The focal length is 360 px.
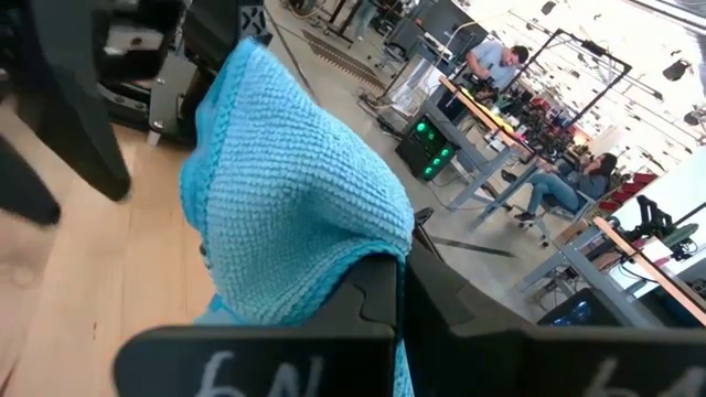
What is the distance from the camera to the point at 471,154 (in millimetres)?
3166

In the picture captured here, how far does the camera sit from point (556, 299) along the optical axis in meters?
2.96

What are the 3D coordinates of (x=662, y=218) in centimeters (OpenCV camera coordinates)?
(201.9, 13.2, 232.4)

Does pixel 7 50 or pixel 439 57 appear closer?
pixel 7 50

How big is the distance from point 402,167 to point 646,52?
2.78 meters

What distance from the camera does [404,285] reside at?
0.08 metres

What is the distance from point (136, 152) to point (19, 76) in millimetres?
262

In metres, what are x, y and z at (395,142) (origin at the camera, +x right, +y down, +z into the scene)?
(0.420, -0.591, 3.774)

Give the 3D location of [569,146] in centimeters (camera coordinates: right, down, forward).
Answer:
(211.9, -52.2, 351.0)

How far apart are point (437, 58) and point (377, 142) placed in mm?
1305

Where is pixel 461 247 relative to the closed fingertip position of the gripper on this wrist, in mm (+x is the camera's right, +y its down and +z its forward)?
(856, 379, 2809)

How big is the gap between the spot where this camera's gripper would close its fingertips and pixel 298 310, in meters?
0.03

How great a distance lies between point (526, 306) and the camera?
287.4 cm

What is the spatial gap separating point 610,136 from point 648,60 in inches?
32.01

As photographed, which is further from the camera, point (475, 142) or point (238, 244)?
point (475, 142)

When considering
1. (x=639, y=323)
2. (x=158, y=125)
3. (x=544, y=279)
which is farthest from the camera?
(x=544, y=279)

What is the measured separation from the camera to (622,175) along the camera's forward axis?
3617 mm

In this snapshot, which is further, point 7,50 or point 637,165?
point 637,165

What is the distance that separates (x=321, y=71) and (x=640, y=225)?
10.705ft

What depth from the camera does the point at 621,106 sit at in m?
3.69

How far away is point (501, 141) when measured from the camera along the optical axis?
10.320 ft

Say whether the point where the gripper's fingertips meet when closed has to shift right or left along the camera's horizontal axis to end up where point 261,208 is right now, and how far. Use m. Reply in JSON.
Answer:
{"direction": "left", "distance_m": 0.035}

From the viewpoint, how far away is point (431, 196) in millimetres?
3320

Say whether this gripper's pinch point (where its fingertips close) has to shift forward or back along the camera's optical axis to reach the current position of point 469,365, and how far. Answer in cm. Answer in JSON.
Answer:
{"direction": "back", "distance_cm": 6.1}

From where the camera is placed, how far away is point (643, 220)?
2.38 m

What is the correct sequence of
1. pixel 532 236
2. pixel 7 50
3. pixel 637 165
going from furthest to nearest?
pixel 532 236 > pixel 637 165 > pixel 7 50

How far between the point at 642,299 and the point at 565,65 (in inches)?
89.90
